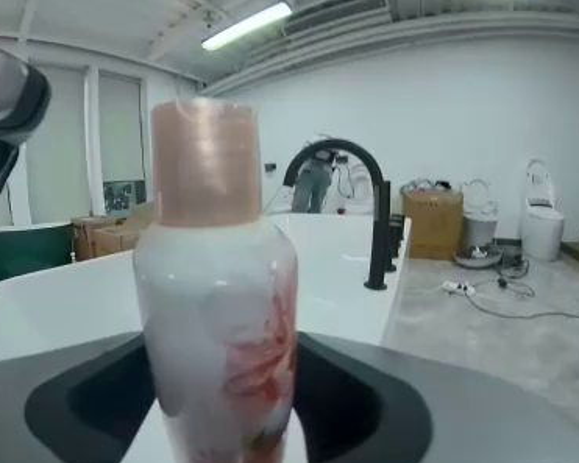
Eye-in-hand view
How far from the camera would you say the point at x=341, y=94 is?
Around 310.4 cm.
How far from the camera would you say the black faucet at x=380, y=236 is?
Around 46.9 cm.
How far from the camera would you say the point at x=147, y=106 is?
Around 275.4 cm.
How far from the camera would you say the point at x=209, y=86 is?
Around 343.9 cm.
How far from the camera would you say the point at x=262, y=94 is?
Around 354.1 cm.
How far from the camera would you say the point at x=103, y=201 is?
Around 236.5 cm.
